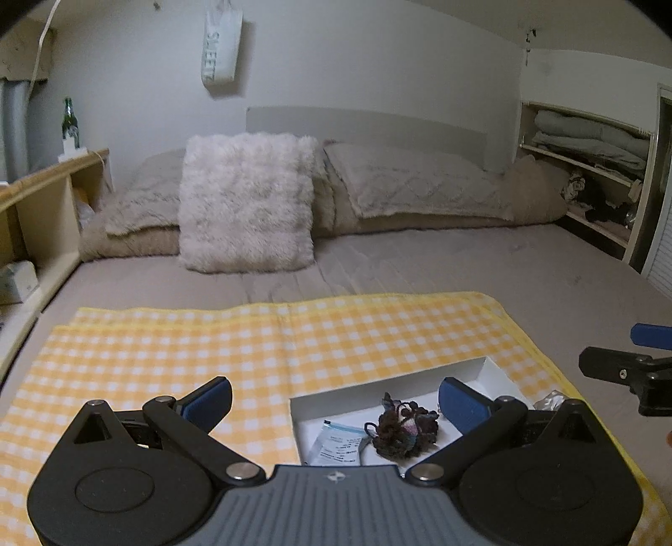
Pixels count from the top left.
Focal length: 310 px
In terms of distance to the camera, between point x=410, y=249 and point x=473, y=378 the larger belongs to point x=410, y=249.
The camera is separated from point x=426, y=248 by 910 mm.
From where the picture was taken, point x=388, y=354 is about 529 mm away.
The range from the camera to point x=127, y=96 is 763 mm.
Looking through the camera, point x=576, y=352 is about 526 mm away.
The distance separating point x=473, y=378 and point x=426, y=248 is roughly 532 mm.
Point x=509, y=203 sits 1099 mm from the camera.
